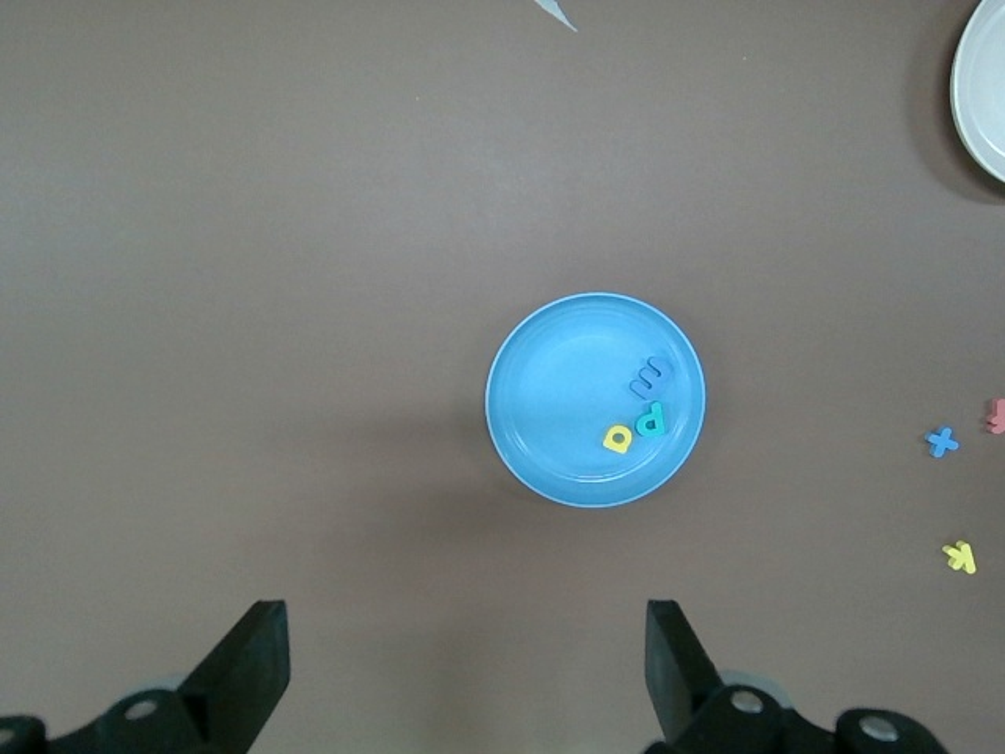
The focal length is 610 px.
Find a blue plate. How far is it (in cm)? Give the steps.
Pixel: (584, 368)
Edge pixels: (486, 399), (704, 399)
Apparent size = 704 - 486 = 218 px
Real size ≈ 19.6 cm
Distance = focal length × real size / apparent size = 610 × 19.6 / 218 = 54.8 cm
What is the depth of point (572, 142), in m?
0.53
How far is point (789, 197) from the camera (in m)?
0.54
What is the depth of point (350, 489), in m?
0.59
